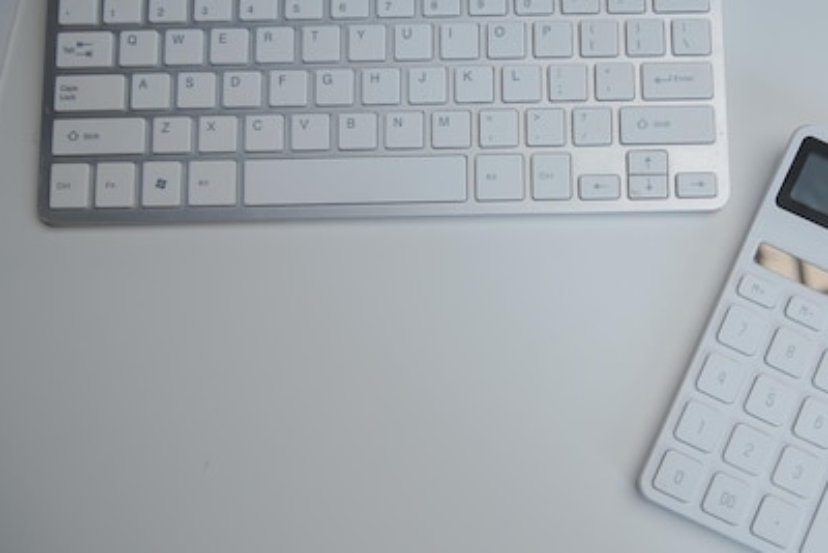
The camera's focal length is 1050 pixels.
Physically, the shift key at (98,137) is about 39 millimetres in length.
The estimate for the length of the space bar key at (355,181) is 92 millimetres.
